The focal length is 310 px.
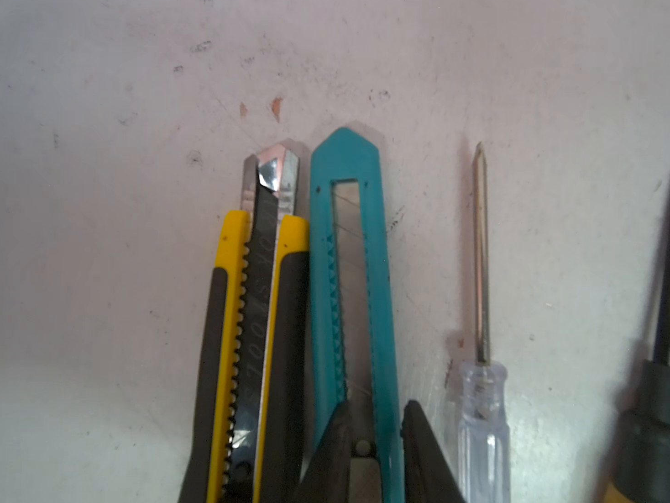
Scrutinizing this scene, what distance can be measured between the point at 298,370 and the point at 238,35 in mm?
115

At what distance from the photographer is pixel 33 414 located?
0.13m

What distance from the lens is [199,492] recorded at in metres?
0.10

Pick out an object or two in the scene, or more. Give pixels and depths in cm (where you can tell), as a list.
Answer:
- yellow-black utility knife [259,311]: 10.6 cm
- teal utility knife [344,263]: 11.4 cm
- clear-handled screwdriver [483,407]
- yellow-handled screwdriver [643,430]: 8.9 cm

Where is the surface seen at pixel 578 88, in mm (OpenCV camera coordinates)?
(88, -55, 99)

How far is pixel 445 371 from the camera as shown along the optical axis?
0.11 metres

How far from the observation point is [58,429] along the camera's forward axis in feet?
0.43

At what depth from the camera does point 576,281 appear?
0.330ft

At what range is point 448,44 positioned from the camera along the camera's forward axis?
10.6cm

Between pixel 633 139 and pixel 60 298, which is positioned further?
pixel 60 298

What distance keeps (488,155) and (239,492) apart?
136 millimetres

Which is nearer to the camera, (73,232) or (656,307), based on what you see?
(656,307)

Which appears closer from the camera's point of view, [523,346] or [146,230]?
[523,346]

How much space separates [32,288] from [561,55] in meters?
0.21

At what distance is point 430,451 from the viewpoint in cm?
7.2

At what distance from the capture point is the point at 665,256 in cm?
9.5

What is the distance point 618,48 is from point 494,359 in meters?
0.11

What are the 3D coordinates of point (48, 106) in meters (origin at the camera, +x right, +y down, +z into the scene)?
(-0.106, -0.051, 0.130)
